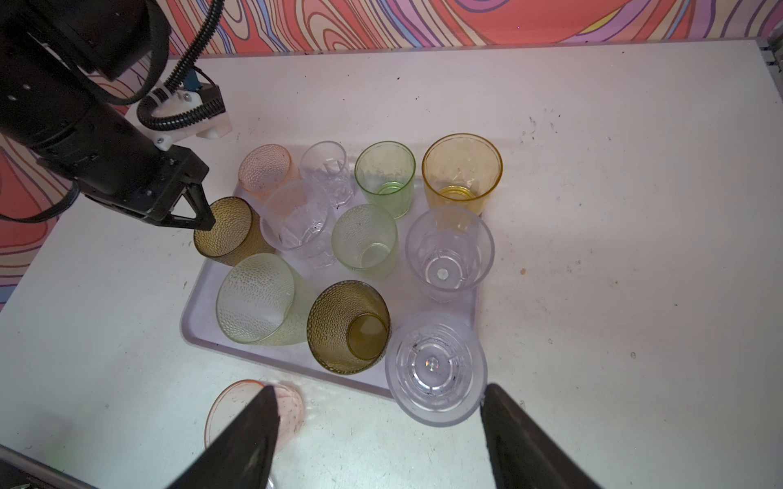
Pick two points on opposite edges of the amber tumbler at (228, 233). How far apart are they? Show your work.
True size ≈ 8.0 cm
Edge pixels: (196, 248), (259, 220)
Size in pixels = sqrt((259 - 196)^2 + (248 - 220)^2) = 69 px
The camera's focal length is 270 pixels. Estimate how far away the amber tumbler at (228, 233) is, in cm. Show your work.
Distance = focal length * true size / size in pixels = 270 * 8.0 / 69 = 31.3 cm
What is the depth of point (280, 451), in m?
0.30
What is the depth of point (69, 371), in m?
0.39
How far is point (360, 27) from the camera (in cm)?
53.2
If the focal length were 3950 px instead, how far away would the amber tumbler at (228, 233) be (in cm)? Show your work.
Distance = focal length * true size / size in pixels = 3950 * 8.0 / 69 = 458.0 cm
